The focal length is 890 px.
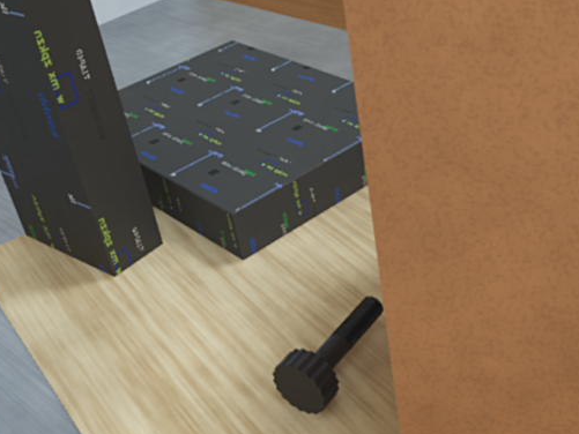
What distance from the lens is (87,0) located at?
1.501 feet

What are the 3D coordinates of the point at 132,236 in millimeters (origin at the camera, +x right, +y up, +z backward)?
(-91, -11, -521)

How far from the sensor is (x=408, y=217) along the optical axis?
0.838 feet

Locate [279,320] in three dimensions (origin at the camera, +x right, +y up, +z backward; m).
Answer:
(-0.005, -0.054, -0.463)

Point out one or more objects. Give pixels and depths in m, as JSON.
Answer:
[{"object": "box", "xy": [245, 143], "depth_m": 0.562}, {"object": "bolt", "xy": [313, 371], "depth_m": 0.389}]

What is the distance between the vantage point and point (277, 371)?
15.68 inches

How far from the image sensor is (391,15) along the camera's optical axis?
0.22 metres

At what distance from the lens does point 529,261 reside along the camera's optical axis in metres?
0.25

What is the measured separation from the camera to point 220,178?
0.53 metres

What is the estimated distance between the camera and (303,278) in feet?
1.60

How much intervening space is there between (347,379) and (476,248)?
0.592 feet

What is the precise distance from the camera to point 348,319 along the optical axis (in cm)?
42.3
